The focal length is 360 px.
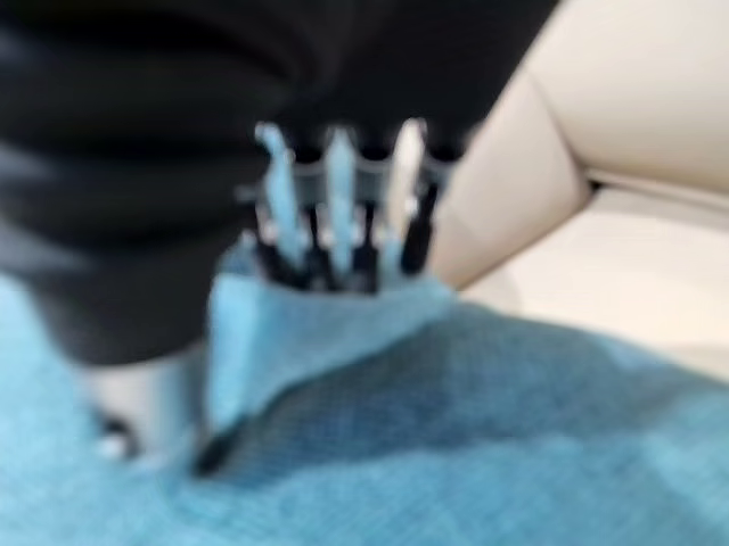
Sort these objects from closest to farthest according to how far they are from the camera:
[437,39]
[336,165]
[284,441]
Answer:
[437,39], [284,441], [336,165]

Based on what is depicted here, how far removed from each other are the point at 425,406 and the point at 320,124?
0.239ft

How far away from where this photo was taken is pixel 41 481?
0.274 feet

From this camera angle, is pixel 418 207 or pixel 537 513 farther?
pixel 418 207

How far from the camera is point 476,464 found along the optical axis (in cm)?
8.2

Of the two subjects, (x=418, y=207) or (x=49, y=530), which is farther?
(x=418, y=207)

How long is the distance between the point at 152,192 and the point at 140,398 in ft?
0.150

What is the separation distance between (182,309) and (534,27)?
81mm

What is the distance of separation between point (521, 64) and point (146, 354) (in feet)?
0.305

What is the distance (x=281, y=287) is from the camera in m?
0.116

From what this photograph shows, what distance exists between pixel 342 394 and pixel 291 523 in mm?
30

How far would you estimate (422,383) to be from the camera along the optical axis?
0.310ft

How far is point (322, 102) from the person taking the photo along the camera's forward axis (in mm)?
75

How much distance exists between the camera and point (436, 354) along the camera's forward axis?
10.1 centimetres

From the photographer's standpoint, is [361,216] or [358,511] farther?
[361,216]

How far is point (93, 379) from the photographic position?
6.8 centimetres

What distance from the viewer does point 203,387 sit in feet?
0.263

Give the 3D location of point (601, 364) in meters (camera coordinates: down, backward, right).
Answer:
(0.021, -0.101, 0.071)

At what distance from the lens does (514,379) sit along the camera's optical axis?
3.76 inches

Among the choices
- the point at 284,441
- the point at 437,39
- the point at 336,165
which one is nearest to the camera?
the point at 437,39

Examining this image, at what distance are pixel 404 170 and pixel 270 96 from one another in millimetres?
239

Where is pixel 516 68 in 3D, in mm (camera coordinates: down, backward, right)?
(-45, -74, 35)

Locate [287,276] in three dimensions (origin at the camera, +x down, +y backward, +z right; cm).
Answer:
(-0.4, -12.0, -2.0)
